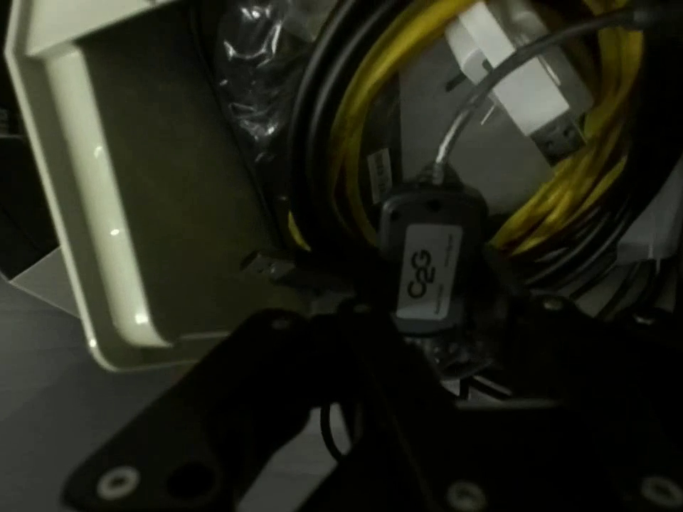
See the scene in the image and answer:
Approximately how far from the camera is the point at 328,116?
178 millimetres

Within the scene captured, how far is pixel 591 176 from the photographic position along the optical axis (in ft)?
0.654

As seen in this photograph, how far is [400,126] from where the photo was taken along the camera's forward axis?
0.212m

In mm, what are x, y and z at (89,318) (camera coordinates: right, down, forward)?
(-76, 19, 157)

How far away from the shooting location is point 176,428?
0.086 meters

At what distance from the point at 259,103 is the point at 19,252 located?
160 millimetres

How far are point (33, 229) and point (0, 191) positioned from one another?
2.5cm

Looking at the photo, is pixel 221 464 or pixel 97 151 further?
pixel 97 151

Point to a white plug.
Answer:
(511, 77)

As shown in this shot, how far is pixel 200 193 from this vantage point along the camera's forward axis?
189 millimetres

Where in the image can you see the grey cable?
(432, 206)

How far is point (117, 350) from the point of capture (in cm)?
16.2

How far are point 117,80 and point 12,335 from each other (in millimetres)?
272

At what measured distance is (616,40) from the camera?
0.181 meters

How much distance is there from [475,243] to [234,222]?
9.6 cm

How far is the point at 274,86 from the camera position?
192 millimetres

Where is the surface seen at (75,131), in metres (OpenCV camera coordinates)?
(-0.079, -0.037, 0.155)

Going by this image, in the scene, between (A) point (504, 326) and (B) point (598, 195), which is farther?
(B) point (598, 195)

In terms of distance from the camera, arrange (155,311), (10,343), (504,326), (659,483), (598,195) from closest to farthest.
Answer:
1. (659,483)
2. (504,326)
3. (155,311)
4. (598,195)
5. (10,343)
